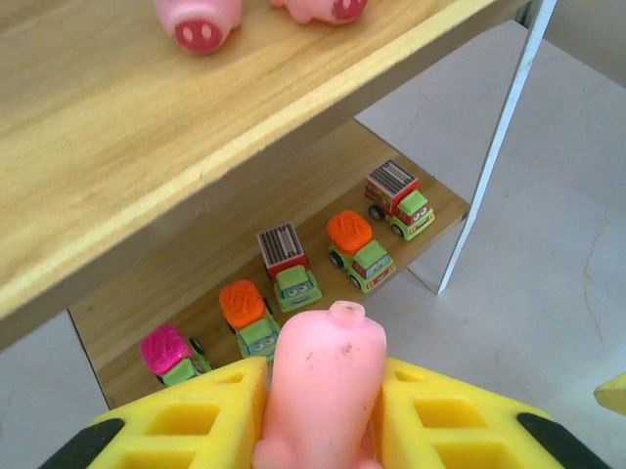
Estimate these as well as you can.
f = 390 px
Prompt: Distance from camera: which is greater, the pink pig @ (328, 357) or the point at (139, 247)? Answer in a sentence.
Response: Between the pink pig @ (328, 357) and the point at (139, 247), the more distant from the lens is the point at (139, 247).

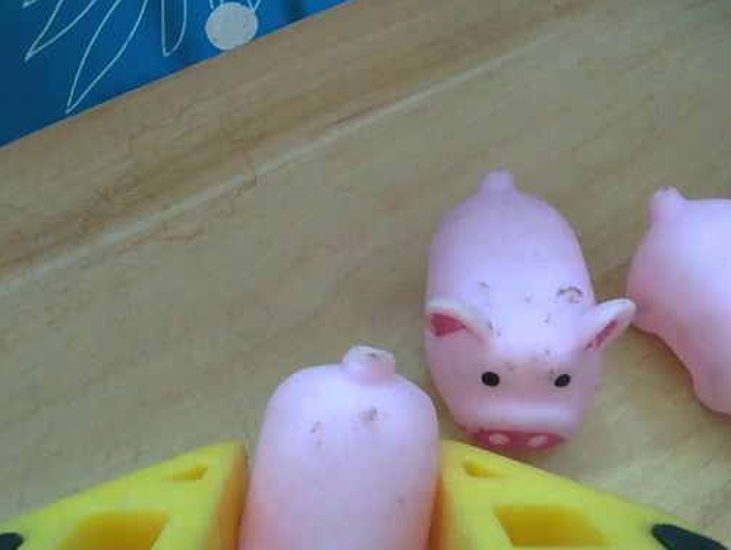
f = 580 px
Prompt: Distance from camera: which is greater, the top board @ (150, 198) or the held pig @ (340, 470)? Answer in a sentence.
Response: Between the top board @ (150, 198) and the held pig @ (340, 470), the more distant from the lens is the top board.

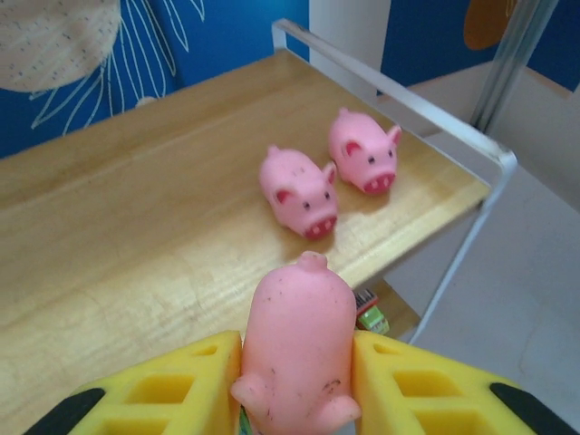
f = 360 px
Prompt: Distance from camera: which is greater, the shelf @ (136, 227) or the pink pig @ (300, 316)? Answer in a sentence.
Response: Between the shelf @ (136, 227) and the pink pig @ (300, 316), the more distant from the lens is the shelf.

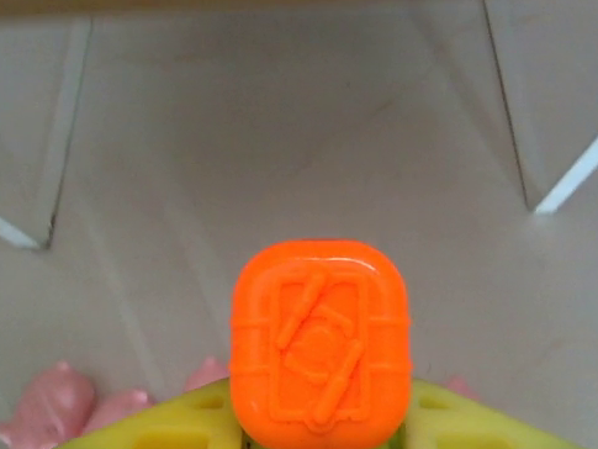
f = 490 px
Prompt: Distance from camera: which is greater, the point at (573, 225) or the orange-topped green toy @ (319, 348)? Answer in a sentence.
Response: Between the point at (573, 225) and the orange-topped green toy @ (319, 348), the more distant from the lens is the point at (573, 225).

